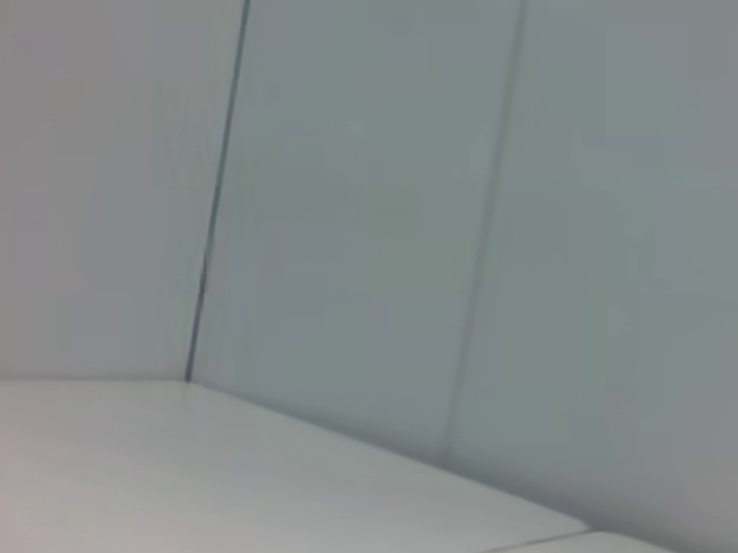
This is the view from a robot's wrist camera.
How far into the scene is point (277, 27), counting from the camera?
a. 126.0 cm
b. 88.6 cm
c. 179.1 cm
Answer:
a
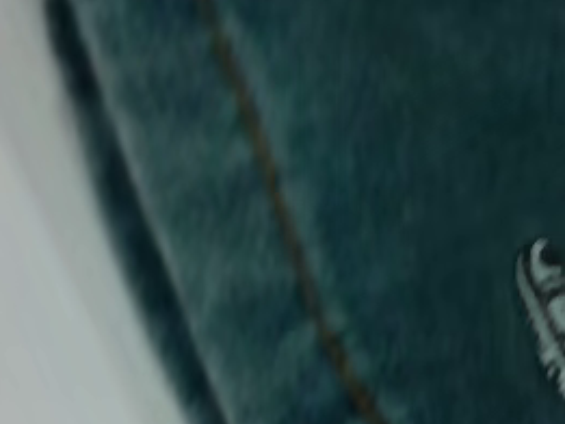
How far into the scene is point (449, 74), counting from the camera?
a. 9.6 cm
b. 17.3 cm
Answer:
b
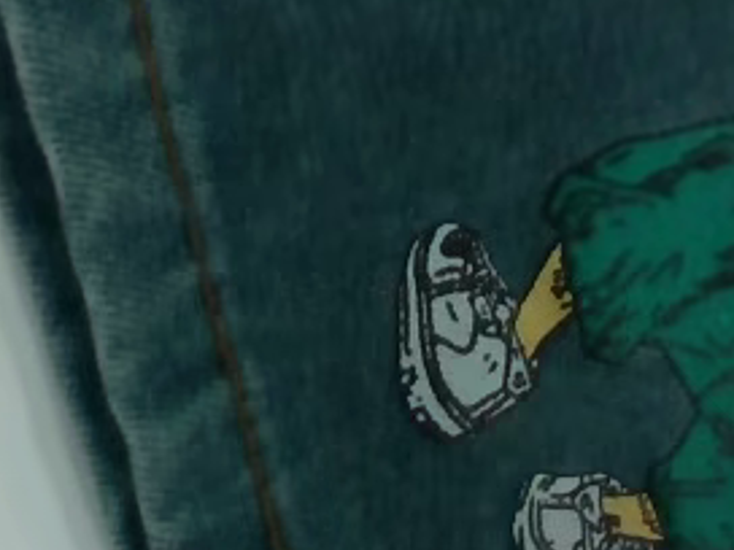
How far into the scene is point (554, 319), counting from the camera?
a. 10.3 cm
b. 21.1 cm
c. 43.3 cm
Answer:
b
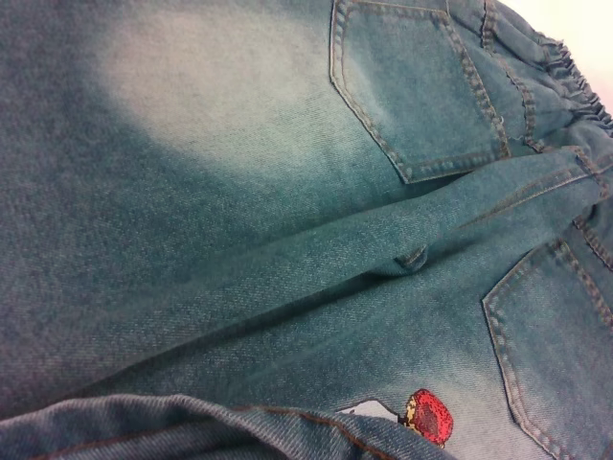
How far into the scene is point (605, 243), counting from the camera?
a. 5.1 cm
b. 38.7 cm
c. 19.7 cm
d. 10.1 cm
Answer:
b
